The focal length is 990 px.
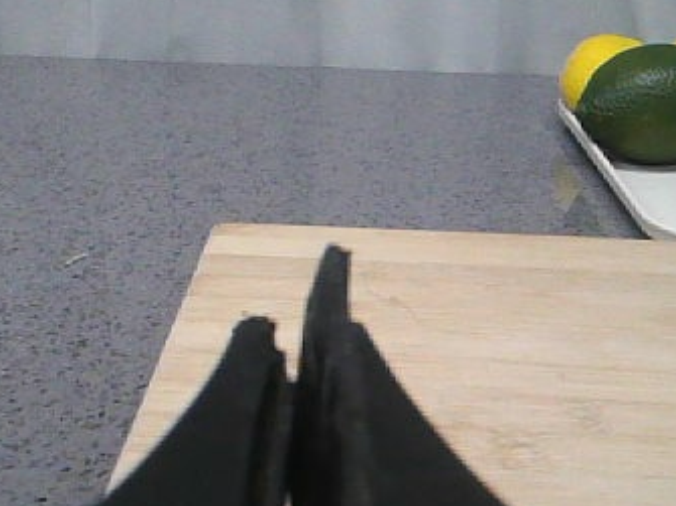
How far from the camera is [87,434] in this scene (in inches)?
11.82

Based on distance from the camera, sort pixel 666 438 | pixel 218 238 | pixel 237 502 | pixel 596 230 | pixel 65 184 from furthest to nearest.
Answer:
pixel 65 184, pixel 596 230, pixel 218 238, pixel 666 438, pixel 237 502

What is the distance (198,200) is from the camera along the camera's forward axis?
492 millimetres

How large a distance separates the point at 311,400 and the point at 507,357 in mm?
213

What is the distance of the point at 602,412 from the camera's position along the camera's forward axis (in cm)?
29.4

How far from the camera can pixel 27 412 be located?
0.31 metres

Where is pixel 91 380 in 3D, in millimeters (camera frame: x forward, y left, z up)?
(330, 81, -42)

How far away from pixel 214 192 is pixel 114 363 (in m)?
0.18

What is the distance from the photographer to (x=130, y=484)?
83 mm

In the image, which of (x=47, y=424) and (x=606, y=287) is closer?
(x=47, y=424)

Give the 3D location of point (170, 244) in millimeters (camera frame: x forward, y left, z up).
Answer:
(436, 74, 4)

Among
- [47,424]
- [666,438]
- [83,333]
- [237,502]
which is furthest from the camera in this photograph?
[83,333]

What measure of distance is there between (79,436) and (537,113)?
452 mm

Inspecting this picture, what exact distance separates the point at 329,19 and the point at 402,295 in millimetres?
456

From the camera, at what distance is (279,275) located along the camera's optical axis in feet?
1.22

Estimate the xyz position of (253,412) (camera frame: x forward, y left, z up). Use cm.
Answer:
(9.7, 0.8, -1.5)

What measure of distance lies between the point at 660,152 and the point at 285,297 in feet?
0.91

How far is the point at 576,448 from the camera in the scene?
276 millimetres

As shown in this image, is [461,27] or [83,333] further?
[461,27]

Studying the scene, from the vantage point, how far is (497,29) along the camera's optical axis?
768 millimetres

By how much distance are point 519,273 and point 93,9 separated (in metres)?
0.51

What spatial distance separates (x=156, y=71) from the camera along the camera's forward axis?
2.471ft

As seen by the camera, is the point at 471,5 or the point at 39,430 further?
the point at 471,5
